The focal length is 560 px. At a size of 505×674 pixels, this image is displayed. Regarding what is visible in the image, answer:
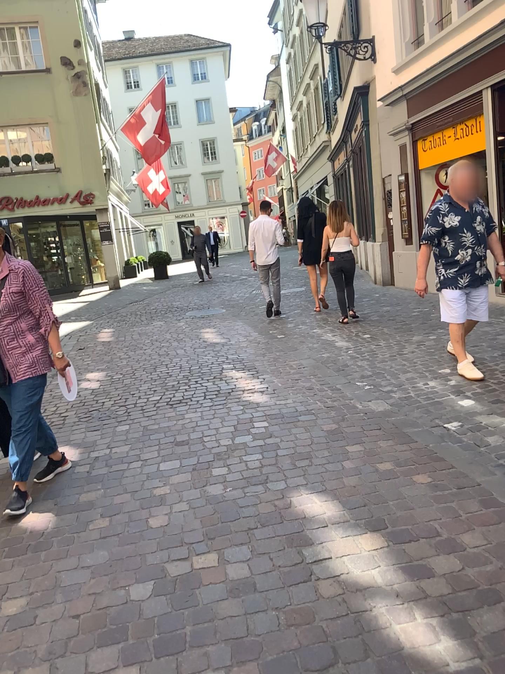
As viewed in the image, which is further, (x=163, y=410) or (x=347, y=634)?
(x=163, y=410)

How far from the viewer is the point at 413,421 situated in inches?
144

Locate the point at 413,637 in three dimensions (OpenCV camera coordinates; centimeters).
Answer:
(50, 95, 176)

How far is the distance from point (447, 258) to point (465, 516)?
241 cm

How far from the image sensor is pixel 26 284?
9.81 ft

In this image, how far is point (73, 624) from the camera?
1995 millimetres

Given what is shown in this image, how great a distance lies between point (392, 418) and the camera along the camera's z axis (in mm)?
3752

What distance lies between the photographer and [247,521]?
8.40 ft

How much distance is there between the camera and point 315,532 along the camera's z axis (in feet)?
7.93

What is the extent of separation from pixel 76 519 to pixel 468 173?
3632 millimetres

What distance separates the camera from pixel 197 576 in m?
2.18

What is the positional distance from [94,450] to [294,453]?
1340mm

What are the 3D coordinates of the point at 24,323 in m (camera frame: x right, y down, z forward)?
(-1.22, -0.06, 2.97)

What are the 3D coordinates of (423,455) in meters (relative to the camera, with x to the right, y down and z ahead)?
(0.94, 0.67, 3.11)

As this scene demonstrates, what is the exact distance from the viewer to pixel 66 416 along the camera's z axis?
461 cm

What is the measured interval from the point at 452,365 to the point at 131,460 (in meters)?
2.90

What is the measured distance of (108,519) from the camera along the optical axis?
2732mm

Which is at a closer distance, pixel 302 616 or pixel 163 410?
pixel 302 616

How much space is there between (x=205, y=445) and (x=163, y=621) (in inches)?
64.2

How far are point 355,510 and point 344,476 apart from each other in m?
0.37
